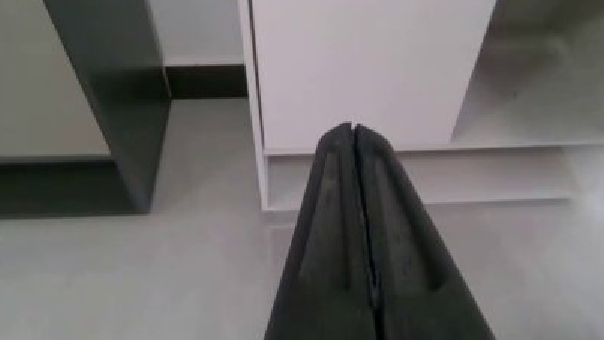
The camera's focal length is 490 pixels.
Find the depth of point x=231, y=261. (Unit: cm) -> 62.0
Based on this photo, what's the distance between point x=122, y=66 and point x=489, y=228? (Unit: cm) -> 50.9
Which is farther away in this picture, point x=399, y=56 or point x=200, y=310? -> point x=200, y=310
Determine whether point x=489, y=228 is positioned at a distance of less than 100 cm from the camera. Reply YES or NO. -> YES.
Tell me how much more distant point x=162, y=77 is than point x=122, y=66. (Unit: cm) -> 17.6
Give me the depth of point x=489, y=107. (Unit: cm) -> 61.1
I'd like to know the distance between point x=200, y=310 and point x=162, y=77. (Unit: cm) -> 36.8
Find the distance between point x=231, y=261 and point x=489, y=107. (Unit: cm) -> 37.9
